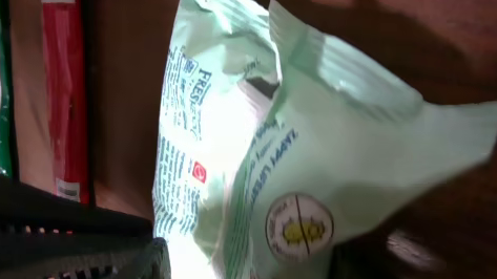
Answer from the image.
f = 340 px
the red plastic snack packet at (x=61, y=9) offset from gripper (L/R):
Left: 7.9 centimetres
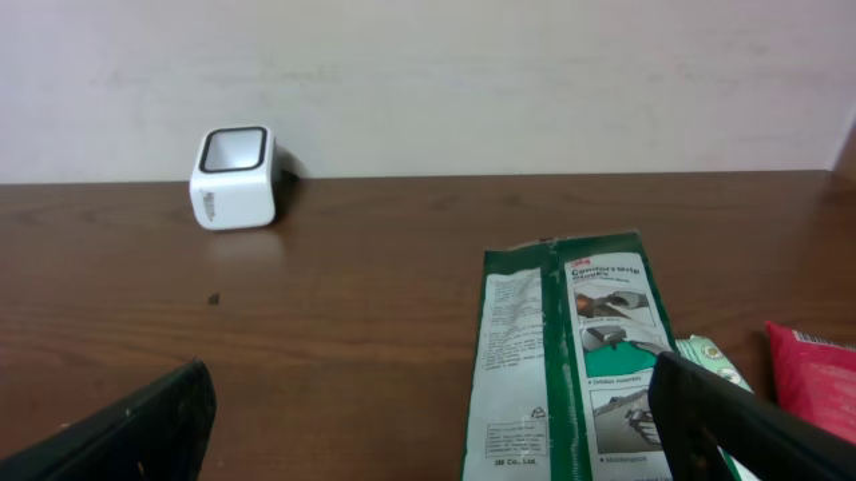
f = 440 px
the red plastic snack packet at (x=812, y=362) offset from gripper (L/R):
Right: 23.9 centimetres
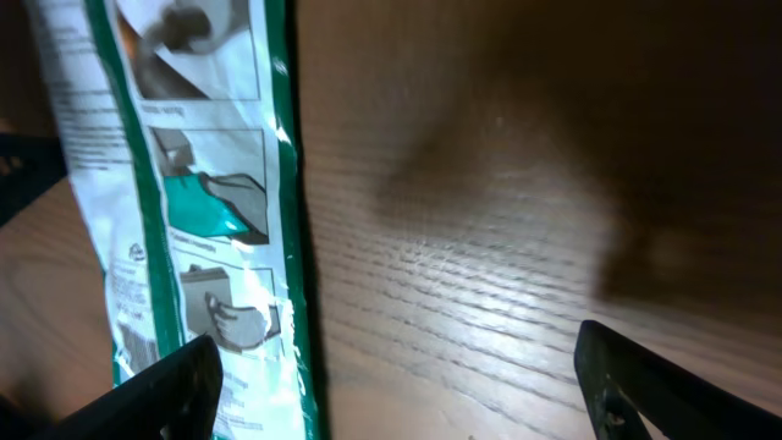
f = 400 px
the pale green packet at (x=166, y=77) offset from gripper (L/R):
Left: 8.2 centimetres
